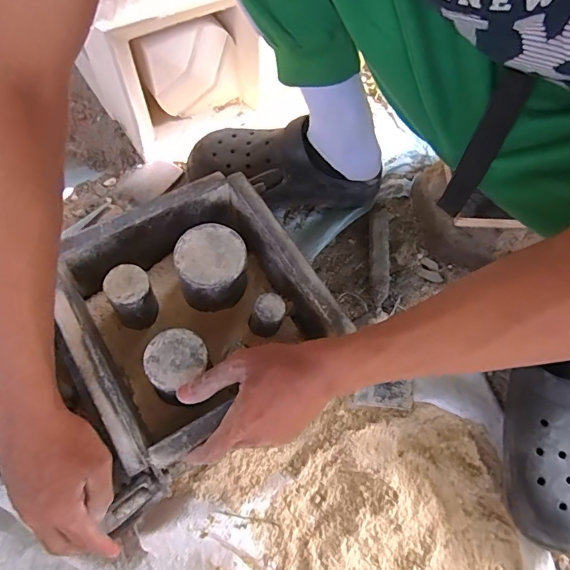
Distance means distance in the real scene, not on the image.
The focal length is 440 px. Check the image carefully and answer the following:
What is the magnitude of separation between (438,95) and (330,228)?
0.833ft

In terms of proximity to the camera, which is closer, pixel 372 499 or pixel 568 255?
pixel 568 255

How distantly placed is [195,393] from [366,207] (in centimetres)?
38.8

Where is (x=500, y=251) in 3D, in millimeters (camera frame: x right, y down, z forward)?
(274, -42, 560)

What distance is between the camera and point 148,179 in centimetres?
62.0

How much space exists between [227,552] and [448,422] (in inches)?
10.87

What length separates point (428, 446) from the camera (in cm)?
49.6

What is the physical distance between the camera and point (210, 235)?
463 millimetres

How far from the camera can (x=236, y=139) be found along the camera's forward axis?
1.946 feet

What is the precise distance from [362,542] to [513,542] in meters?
0.151

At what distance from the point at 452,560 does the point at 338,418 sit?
17.4 cm

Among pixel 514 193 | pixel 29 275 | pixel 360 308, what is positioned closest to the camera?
pixel 29 275

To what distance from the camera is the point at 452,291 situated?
28.5 cm

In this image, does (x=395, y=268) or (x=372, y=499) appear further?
(x=395, y=268)

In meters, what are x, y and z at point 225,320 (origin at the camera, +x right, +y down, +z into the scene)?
(-0.067, 0.040, 0.492)

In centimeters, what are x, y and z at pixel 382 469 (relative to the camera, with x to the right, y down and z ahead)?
(10.3, 19.5, 46.4)

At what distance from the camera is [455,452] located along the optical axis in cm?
48.7

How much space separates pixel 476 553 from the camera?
439 mm

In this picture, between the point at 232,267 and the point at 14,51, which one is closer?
the point at 14,51

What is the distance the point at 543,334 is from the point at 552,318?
0.035 ft

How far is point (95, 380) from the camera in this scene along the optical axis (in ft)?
1.275

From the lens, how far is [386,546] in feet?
1.455

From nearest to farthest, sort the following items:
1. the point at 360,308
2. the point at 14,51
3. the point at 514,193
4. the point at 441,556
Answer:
the point at 14,51
the point at 514,193
the point at 441,556
the point at 360,308
